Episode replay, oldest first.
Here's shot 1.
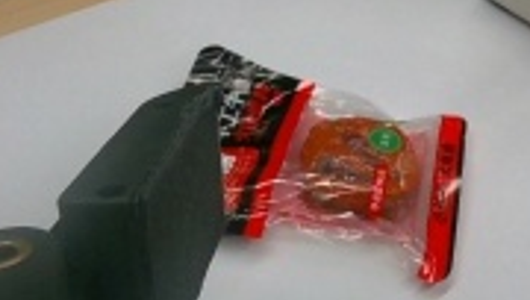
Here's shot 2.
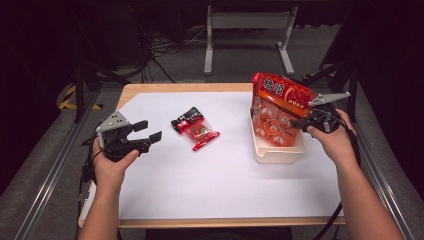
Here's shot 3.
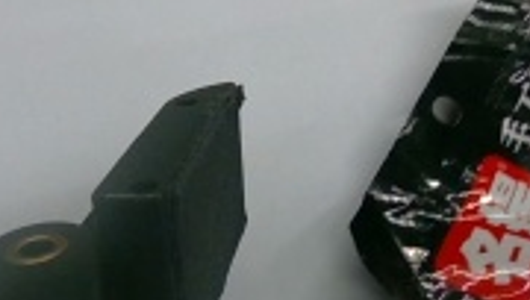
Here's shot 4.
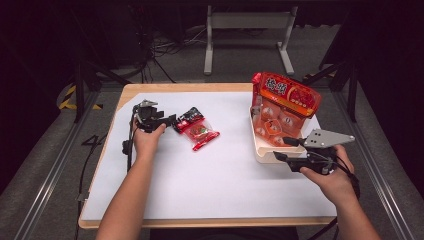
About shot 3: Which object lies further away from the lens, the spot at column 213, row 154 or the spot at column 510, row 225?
the spot at column 510, row 225

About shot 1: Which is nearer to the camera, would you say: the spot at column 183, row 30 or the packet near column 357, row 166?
the packet near column 357, row 166

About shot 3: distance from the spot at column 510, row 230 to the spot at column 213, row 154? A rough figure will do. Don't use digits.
eight centimetres

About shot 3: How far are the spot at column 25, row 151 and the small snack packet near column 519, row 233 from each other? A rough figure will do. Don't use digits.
twelve centimetres

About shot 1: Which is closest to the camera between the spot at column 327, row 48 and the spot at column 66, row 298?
the spot at column 66, row 298

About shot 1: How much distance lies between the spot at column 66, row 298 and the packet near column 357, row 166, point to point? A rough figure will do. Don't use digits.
twenty-five centimetres

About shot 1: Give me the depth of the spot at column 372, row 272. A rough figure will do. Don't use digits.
twenty-nine centimetres

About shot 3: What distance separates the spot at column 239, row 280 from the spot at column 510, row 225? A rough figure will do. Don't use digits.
six centimetres

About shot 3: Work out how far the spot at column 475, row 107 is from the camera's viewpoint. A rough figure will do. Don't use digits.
sixteen centimetres

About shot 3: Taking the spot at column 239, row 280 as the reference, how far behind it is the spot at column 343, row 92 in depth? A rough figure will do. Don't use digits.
three centimetres

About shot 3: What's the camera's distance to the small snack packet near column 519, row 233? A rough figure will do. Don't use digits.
fourteen centimetres

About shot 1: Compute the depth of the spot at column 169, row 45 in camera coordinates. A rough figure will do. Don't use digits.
forty-one centimetres

